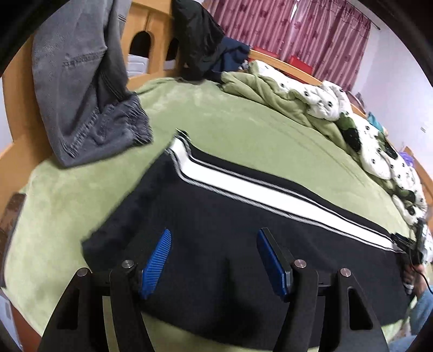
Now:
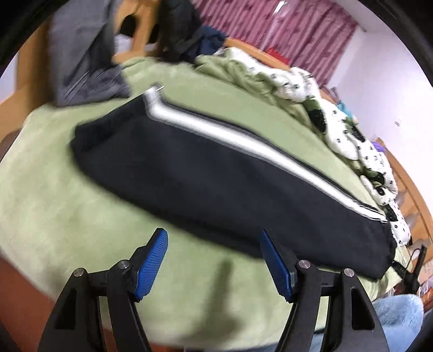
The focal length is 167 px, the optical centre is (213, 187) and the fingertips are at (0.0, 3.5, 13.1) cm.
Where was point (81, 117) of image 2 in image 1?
[92, 188]
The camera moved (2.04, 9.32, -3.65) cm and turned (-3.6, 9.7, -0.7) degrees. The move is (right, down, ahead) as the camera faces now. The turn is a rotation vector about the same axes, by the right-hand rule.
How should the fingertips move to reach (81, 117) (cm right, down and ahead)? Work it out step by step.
In image 1: (92, 188)
Lens distortion: too large to triangulate
Estimated depth ≈ 17.3 cm
Right of the camera ≈ -19.6 cm
Down from the camera ≈ -10.6 cm
From the fingertips = (right, down, depth) - fingertips = (-19.6, -10.6, 17.3) - (0.0, 3.5, 13.1) = (-19.6, -14.1, 4.2) cm
Between the fingers? no
